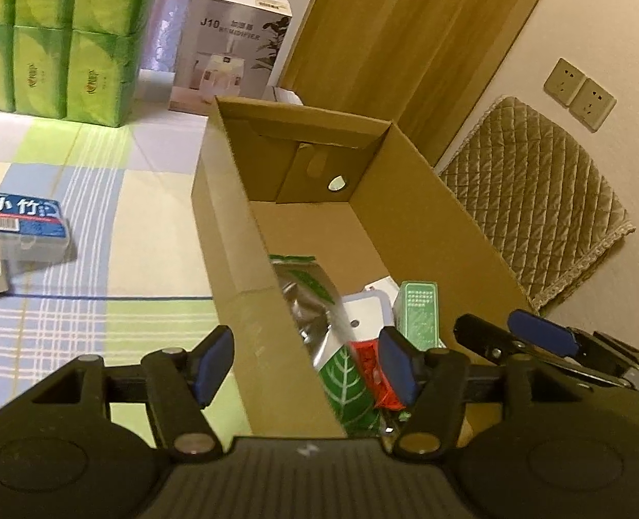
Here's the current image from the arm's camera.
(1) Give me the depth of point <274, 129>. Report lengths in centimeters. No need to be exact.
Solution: approximately 37 centimeters
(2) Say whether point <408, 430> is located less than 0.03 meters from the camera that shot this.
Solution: no
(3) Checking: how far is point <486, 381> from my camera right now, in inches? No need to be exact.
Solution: approximately 4 inches
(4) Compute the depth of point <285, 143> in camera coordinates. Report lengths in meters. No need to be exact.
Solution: approximately 0.39 meters
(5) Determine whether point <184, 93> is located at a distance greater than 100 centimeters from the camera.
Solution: no
